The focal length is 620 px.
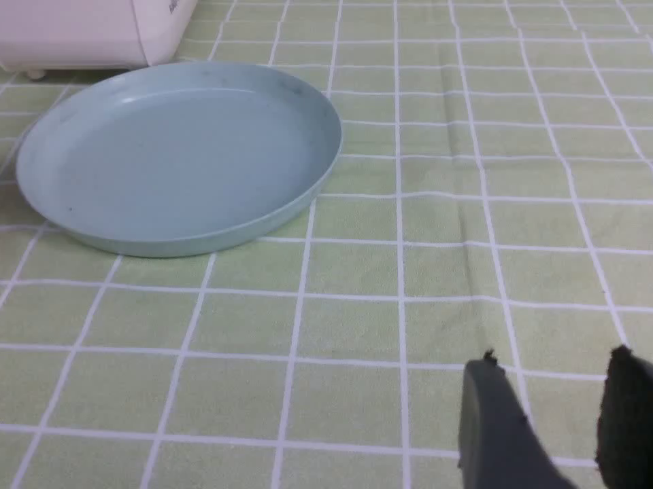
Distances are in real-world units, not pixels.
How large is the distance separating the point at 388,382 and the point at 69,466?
5.06 inches

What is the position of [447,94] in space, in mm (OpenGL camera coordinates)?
(83, 104, -432)

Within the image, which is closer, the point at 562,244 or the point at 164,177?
the point at 562,244

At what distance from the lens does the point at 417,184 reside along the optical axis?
35.6cm

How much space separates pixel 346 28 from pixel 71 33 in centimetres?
21.6

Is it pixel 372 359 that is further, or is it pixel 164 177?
pixel 164 177

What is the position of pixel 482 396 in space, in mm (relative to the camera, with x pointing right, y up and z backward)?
(24, -24, -96)

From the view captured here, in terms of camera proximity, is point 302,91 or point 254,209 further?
point 302,91

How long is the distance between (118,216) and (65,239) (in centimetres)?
3.0

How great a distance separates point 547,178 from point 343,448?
0.677 ft

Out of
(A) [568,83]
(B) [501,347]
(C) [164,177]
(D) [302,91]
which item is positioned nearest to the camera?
(B) [501,347]

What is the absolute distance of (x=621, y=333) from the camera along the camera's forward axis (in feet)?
0.90

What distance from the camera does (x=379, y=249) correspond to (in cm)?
31.6

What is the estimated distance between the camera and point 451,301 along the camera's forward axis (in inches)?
11.39

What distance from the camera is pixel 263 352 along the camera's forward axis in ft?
0.88

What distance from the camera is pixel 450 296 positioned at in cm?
29.2

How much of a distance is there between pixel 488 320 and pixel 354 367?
6.6cm

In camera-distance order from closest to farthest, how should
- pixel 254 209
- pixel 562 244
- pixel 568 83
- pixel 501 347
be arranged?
pixel 501 347
pixel 562 244
pixel 254 209
pixel 568 83

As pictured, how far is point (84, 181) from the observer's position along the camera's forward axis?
359mm

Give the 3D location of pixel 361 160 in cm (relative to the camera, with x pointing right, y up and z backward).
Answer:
(2.1, 5.1, -37.5)

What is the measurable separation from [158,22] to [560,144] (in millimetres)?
270

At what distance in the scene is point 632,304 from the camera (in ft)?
0.94

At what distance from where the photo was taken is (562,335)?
27.3cm
